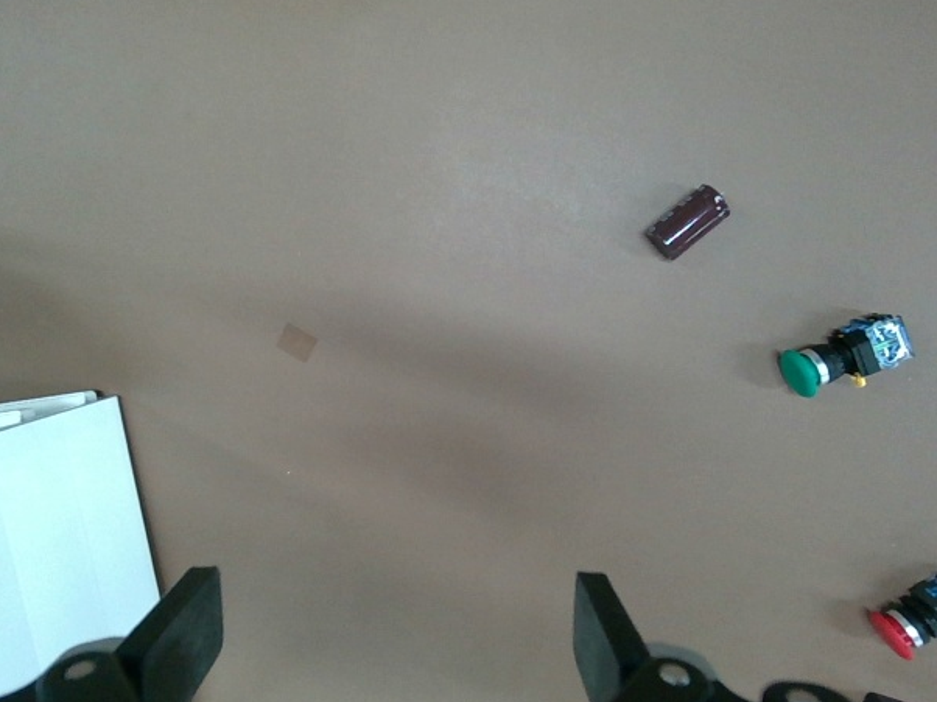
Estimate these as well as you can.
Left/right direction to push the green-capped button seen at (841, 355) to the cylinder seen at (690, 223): left.
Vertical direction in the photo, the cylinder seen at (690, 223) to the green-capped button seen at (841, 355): down.
